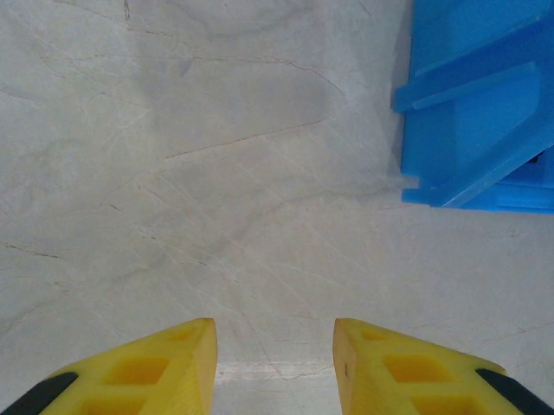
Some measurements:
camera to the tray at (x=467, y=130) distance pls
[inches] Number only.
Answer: 6.4
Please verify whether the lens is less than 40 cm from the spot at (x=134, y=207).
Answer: yes
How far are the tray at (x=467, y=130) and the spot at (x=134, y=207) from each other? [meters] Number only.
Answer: 0.179
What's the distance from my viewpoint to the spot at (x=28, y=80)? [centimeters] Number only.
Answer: 17.4
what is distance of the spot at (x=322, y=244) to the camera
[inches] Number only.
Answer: 8.7
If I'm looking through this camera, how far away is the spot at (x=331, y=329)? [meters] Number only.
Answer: 0.229
